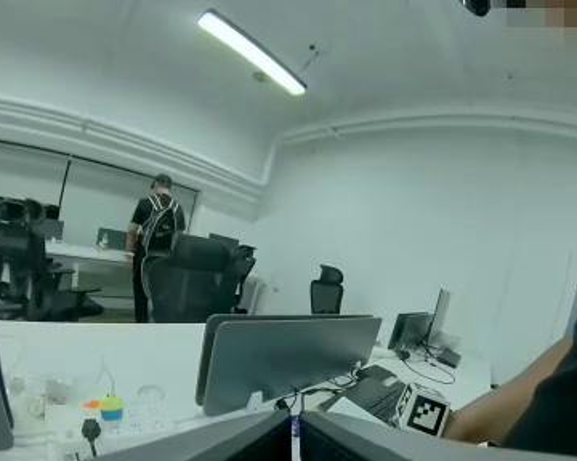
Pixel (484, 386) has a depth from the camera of 95.4 cm.
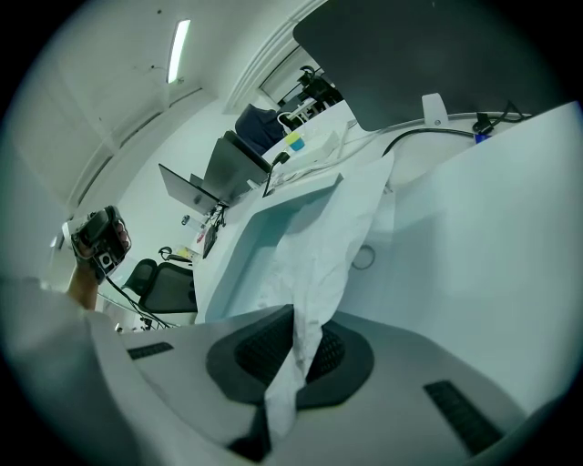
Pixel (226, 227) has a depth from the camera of 68.1 cm.
